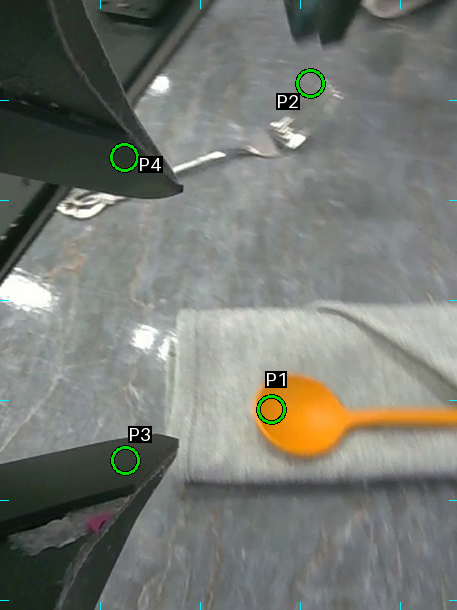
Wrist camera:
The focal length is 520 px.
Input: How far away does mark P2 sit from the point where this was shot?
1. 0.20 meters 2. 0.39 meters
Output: 2
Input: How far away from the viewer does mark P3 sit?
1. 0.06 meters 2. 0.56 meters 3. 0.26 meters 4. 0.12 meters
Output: 4
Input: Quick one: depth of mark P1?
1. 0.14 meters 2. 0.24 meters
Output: 2
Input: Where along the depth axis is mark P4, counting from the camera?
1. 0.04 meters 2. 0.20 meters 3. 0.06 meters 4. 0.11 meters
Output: 4
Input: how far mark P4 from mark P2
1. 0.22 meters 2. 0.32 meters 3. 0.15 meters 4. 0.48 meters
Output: 2
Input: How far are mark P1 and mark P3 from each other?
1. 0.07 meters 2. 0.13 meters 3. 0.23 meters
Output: 2
